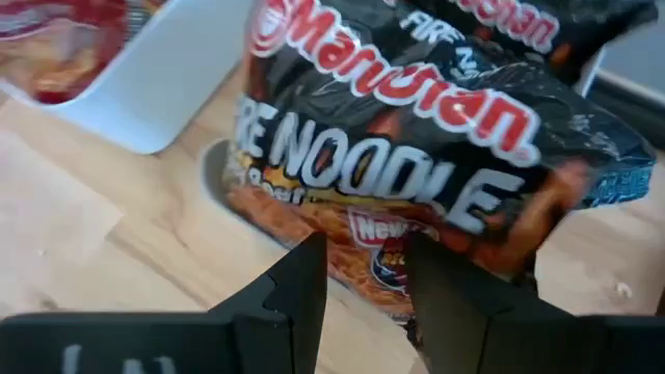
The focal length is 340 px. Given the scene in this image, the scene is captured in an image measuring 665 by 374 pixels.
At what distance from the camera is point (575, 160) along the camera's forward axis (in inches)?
3.12

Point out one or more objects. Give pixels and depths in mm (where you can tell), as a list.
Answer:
- white bin (156, 84): 204 mm
- dark red-black packet (395, 135)

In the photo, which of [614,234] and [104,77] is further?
[614,234]

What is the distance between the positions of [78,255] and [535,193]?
28.1 cm

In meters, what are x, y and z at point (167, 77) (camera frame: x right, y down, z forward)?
(-0.105, -0.070, 0.209)

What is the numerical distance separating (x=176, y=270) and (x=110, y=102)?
11.4 cm

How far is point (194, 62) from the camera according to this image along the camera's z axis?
0.730 ft

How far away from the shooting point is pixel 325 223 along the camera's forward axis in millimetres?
110

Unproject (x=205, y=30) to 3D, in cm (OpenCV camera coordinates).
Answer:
(-8.4, -10.2, 21.5)

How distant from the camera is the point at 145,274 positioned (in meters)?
0.23

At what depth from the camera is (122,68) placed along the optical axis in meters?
0.18

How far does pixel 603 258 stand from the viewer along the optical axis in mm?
216

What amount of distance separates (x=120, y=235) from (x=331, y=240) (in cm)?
19.8

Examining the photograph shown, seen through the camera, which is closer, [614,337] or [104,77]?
[614,337]

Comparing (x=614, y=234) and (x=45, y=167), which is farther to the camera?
(x=45, y=167)

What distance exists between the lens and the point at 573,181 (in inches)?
3.13

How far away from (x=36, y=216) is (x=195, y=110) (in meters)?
0.14

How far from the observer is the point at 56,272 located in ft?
0.76
